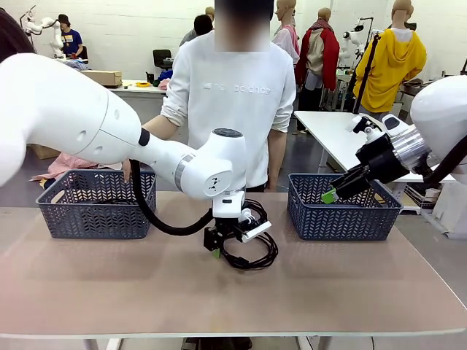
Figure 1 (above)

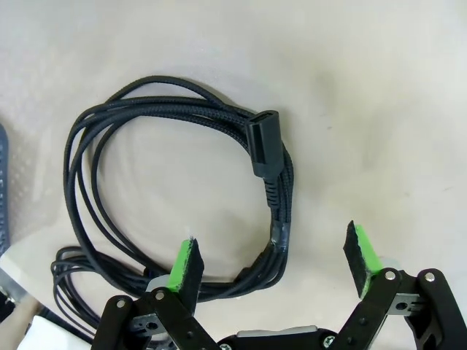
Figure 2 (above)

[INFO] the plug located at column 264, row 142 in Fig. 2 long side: 3.4 cm
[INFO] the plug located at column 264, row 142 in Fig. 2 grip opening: 1.6 cm
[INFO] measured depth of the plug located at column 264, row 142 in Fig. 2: 12.1 cm
